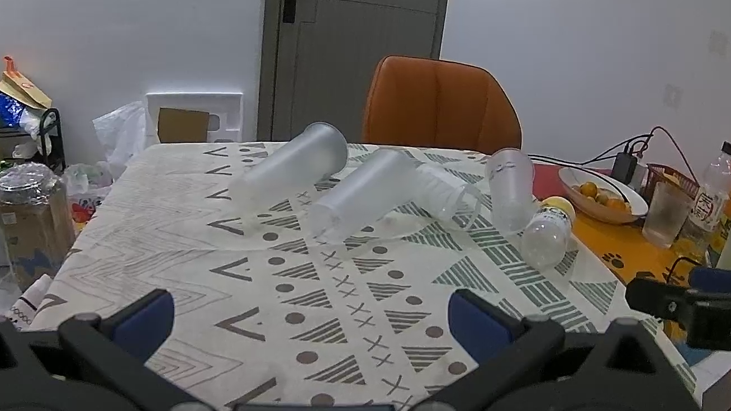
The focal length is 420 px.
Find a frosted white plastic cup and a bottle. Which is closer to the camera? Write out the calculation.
Frosted white plastic cup: at (381, 185), depth: about 51.4 cm
Bottle: at (546, 235), depth: about 45.2 cm
Depths: 45.2 < 51.4
Closer to the camera: bottle
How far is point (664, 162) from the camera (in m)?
0.778
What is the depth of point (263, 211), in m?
0.531
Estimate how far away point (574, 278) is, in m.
0.450
